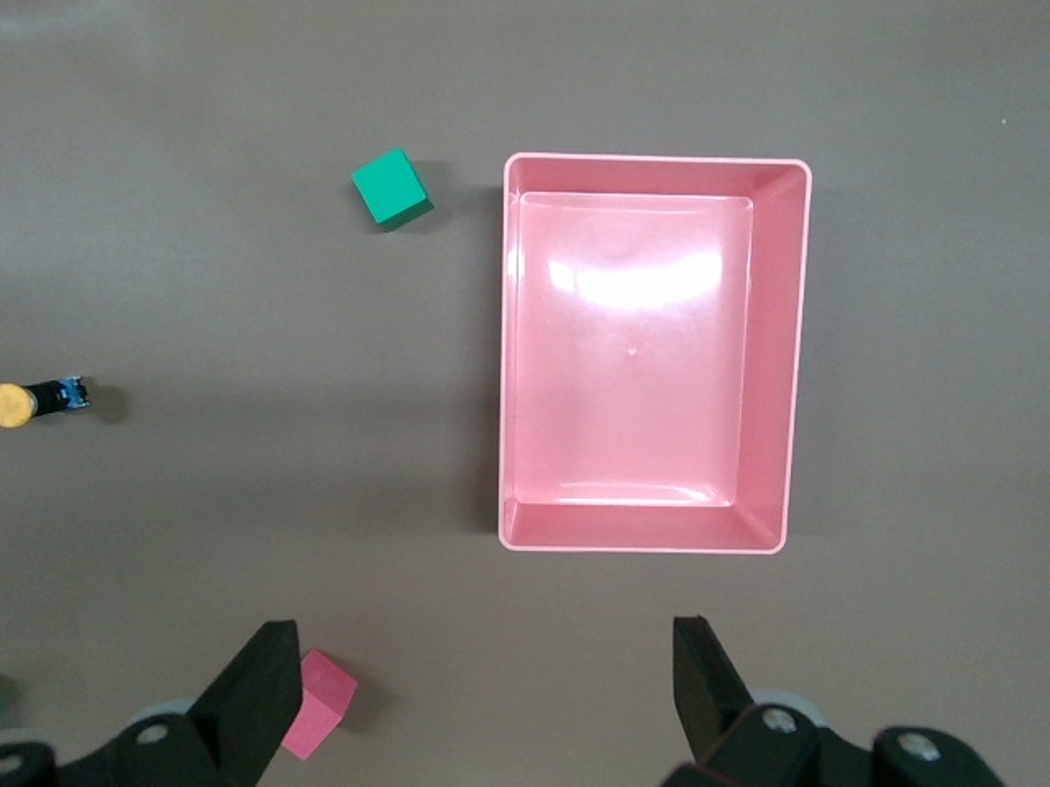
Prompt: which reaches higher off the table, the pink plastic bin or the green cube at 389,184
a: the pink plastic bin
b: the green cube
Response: a

